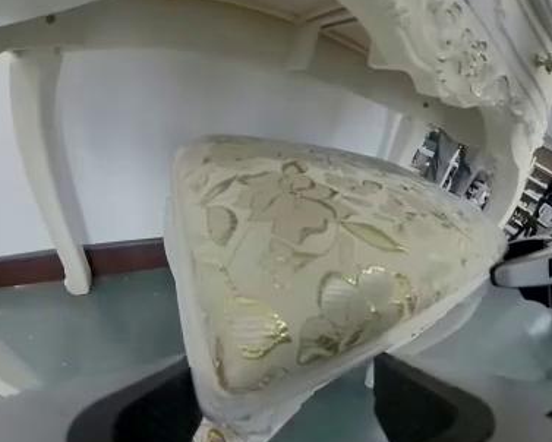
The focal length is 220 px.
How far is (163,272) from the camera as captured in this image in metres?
0.600

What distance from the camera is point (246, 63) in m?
0.425

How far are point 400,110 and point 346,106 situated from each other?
14.8cm

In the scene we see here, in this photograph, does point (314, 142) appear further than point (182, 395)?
Yes

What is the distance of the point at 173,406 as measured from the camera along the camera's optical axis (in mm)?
52

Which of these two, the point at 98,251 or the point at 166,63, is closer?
the point at 166,63

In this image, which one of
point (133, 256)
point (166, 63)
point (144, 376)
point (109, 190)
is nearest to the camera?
point (144, 376)

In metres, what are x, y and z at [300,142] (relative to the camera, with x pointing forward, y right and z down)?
(0.588, 0.065, -0.213)

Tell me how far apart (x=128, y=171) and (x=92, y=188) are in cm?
9.2

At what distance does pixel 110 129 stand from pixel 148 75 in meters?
0.131

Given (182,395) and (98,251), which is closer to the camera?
(182,395)

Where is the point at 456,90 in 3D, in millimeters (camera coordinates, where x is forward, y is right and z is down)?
(149, 155, -123)

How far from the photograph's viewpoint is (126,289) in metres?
0.523

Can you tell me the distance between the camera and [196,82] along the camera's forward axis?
414mm

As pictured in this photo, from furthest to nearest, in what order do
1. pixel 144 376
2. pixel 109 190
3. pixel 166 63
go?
pixel 109 190 > pixel 166 63 > pixel 144 376

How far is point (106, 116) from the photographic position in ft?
1.226

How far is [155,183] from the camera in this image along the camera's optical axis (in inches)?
19.47

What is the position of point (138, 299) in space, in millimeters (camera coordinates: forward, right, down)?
(507, -363, 195)

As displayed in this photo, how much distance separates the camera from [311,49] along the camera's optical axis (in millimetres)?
325

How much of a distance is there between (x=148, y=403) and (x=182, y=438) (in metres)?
0.027

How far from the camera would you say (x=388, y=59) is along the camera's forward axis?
14.5 cm

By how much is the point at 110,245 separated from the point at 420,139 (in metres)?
0.943

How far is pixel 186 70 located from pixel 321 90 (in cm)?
31.6
